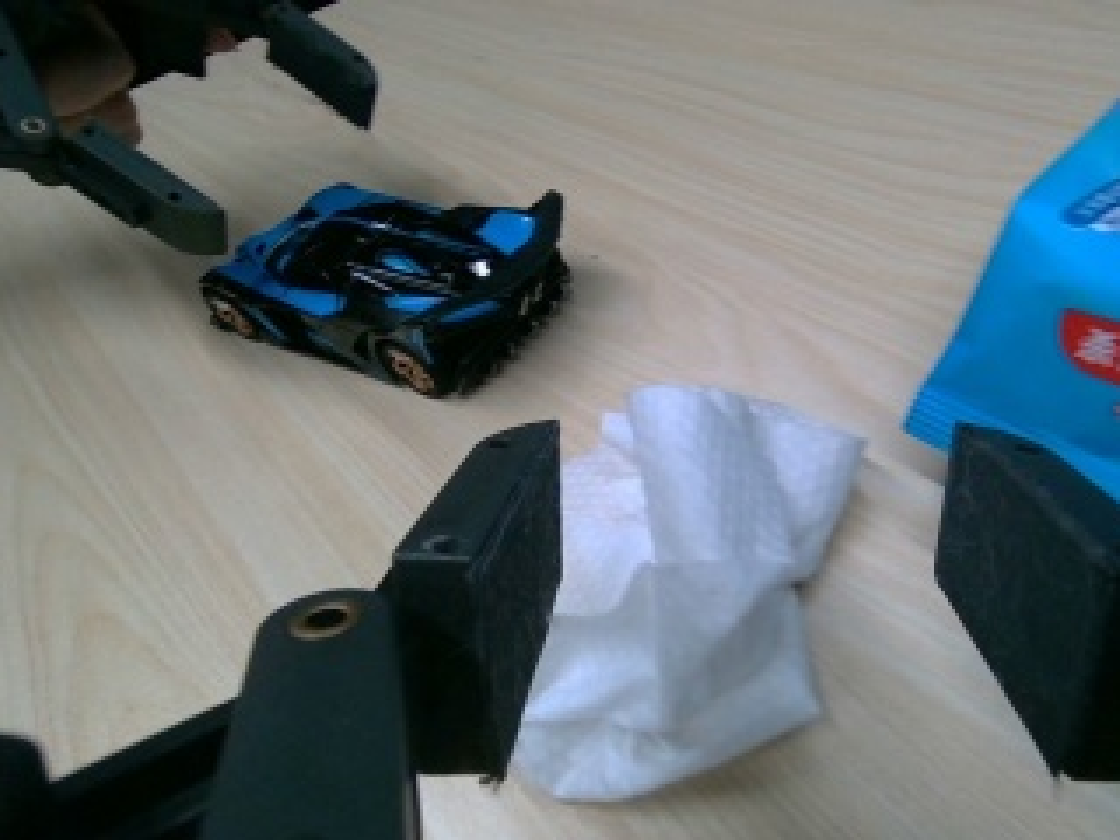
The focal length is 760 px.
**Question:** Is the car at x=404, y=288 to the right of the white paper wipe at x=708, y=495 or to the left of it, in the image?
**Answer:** left

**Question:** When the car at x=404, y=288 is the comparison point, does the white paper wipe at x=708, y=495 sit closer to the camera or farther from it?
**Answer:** closer

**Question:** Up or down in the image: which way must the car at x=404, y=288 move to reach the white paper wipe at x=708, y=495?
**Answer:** down

